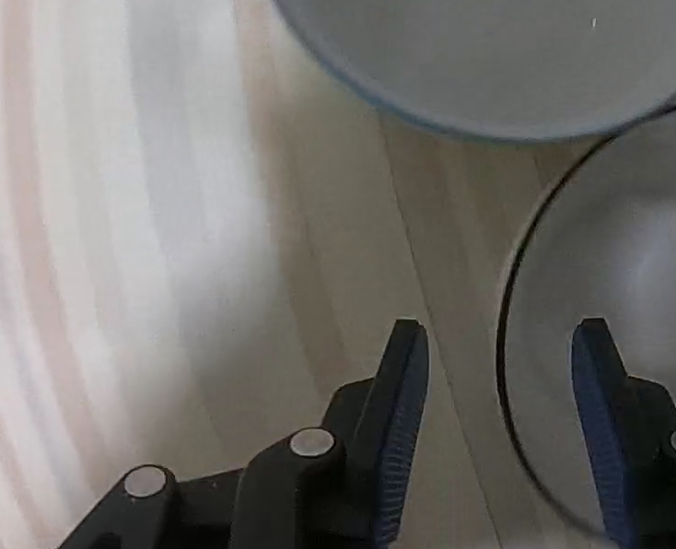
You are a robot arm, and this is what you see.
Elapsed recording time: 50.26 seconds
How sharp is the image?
Somewhat soft and blurry
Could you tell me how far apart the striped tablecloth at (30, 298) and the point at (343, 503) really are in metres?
0.155
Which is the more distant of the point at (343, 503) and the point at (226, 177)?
point at (226, 177)
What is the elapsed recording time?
The elapsed recording time is 50.26 seconds.
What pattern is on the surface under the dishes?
Striped
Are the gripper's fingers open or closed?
The gripper's fingers are open.
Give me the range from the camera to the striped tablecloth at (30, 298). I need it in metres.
0.183
